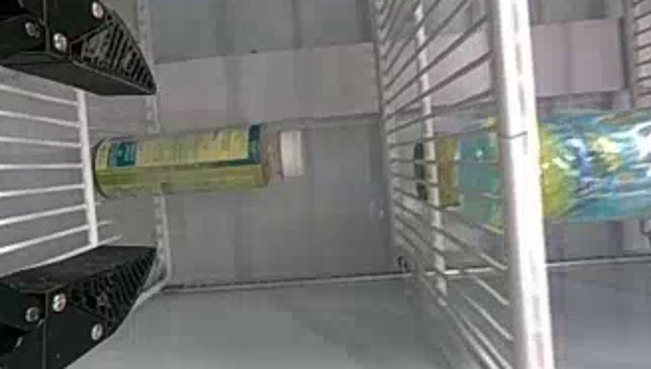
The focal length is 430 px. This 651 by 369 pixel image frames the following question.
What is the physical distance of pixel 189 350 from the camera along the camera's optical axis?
332mm

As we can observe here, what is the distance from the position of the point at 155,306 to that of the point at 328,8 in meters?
0.396

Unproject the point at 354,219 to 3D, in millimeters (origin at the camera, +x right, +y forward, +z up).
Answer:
(34, 535, -42)

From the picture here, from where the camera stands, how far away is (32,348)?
10.6 centimetres

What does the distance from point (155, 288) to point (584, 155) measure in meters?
0.421

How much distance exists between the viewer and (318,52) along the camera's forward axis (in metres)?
0.506

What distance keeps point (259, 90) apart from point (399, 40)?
173 mm

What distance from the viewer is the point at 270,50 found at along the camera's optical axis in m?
0.522

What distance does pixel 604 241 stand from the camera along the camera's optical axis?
521 millimetres

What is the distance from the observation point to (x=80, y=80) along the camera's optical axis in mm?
152

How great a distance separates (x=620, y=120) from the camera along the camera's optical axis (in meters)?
0.241

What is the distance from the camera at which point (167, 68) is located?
19.99 inches

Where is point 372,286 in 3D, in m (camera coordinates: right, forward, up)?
(0.048, 0.466, -0.108)

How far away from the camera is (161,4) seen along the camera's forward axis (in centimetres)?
51.7

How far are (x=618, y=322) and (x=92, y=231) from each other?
0.417 m

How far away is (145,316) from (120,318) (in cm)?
30.6

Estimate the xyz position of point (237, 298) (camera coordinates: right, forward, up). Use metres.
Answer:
(-0.095, 0.460, -0.122)

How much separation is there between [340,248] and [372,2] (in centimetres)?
30.1

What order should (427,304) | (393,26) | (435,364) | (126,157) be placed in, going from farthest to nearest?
(393,26) > (427,304) > (126,157) > (435,364)

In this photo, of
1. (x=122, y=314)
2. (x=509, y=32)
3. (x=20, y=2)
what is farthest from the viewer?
(x=509, y=32)

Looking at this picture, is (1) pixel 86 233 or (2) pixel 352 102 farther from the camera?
(2) pixel 352 102

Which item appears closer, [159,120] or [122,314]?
[122,314]

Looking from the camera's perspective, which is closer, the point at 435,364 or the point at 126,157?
the point at 435,364
